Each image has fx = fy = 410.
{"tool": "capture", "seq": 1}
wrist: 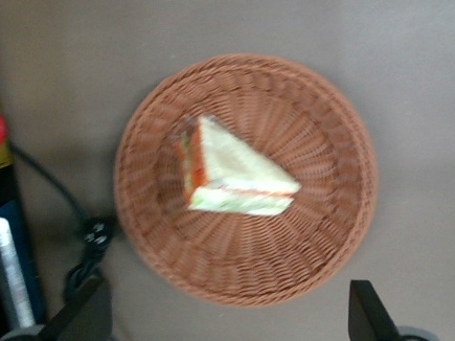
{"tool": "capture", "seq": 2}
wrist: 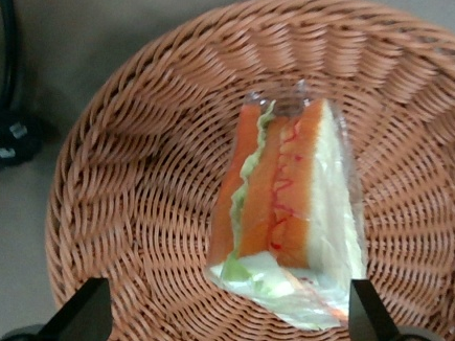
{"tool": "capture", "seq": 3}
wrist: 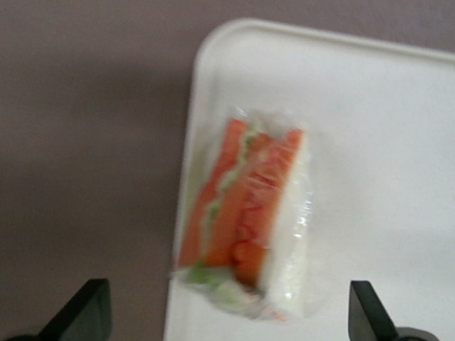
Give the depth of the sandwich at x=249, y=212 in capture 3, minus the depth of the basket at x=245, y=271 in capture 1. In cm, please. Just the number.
-27.3

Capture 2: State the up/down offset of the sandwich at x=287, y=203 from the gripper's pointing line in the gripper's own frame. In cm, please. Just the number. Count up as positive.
+3.4

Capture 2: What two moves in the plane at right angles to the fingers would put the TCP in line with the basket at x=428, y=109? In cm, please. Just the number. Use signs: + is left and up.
[-11.0, +6.6]

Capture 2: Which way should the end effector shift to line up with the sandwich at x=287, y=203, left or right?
right

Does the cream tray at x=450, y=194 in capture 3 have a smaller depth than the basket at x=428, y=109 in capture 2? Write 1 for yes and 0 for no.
0

